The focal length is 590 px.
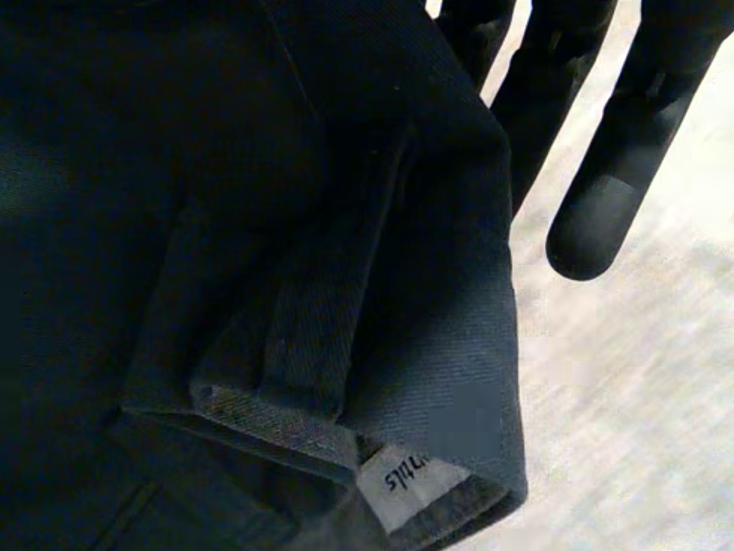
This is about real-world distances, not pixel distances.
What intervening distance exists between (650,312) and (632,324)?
0.02m

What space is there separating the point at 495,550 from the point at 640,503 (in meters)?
0.16

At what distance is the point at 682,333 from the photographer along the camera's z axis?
57.7 centimetres

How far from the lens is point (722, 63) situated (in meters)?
0.58

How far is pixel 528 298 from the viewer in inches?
24.43

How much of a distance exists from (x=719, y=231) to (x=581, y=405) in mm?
224

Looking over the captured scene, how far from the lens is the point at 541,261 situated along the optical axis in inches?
24.32

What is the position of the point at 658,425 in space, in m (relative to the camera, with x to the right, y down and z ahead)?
(0.292, 0.151, 0.578)

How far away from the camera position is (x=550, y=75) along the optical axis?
446mm

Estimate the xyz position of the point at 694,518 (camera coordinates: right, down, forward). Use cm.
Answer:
(32.2, 24.0, 56.5)

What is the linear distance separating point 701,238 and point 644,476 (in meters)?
0.25

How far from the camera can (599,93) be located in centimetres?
61.1

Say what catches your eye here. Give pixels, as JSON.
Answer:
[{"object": "small white label", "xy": [408, 481]}]

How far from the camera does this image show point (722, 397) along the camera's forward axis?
563mm

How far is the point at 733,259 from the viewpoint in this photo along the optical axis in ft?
1.86
